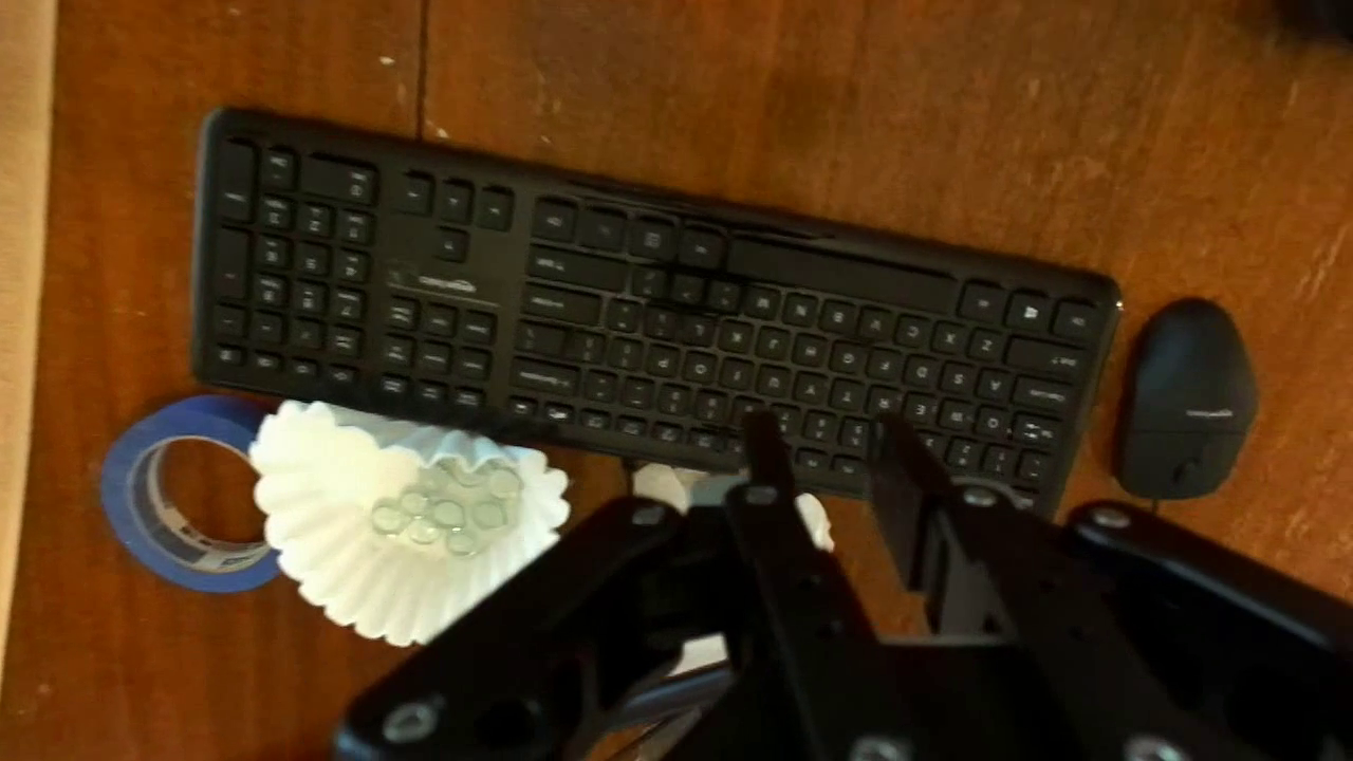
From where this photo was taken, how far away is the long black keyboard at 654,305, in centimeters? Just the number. 38.1
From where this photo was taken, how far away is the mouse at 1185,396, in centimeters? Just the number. 38.2
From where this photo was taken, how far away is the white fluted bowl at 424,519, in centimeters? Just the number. 43.5
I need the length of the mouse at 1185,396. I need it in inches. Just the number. 4.1
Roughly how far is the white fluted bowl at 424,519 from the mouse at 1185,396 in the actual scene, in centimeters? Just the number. 40.2
